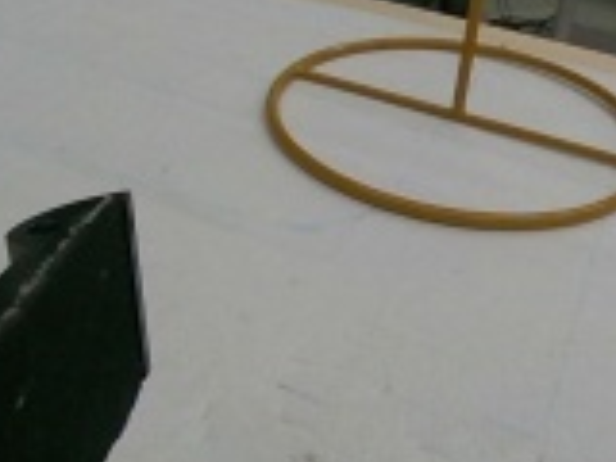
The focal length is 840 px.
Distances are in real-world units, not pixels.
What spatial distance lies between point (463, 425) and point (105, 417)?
13.1 centimetres

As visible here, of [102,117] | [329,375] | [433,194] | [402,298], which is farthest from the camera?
[102,117]

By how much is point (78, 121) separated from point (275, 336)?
0.456ft

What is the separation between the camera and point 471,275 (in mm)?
257

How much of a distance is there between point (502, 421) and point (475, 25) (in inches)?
6.60

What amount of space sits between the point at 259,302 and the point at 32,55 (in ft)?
0.628

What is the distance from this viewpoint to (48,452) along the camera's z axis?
8.0 cm

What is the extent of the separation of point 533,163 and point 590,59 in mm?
137

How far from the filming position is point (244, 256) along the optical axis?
0.847 feet

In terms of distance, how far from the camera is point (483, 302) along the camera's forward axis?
0.806 ft

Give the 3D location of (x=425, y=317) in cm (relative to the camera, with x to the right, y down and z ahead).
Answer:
(3.4, 2.5, 23.9)

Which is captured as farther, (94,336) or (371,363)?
(371,363)

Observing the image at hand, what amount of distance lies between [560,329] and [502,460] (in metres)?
0.055

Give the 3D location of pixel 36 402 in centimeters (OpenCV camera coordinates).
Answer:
(-2.4, 1.5, 7.7)

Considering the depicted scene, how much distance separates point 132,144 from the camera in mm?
310

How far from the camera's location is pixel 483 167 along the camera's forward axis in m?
0.312

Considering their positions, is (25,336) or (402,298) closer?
(25,336)

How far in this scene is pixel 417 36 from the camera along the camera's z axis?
42.2cm

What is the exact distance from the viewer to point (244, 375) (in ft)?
0.709

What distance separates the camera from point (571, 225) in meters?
0.283

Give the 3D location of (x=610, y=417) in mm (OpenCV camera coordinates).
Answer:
(78, 48, 210)

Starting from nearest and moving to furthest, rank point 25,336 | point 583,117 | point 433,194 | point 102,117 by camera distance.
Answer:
point 25,336
point 433,194
point 102,117
point 583,117

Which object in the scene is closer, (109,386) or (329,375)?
(109,386)
